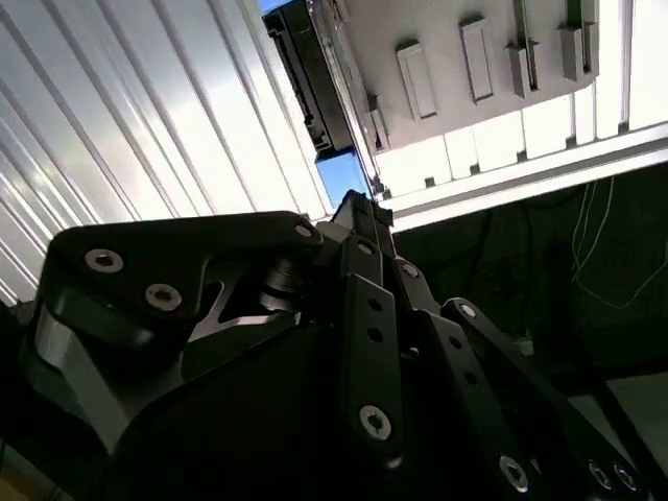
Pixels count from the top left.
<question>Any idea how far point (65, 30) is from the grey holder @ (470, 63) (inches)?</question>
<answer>12.2 in or so.</answer>
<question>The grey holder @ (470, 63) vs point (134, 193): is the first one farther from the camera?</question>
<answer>no</answer>
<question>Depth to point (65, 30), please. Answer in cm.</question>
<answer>Roughly 31.6 cm.</answer>
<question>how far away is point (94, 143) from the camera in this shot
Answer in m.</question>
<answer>It's about 0.365 m away.</answer>
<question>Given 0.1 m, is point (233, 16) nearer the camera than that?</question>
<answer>no</answer>
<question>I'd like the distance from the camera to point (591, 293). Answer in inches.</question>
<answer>Looks like 56.3 in.</answer>
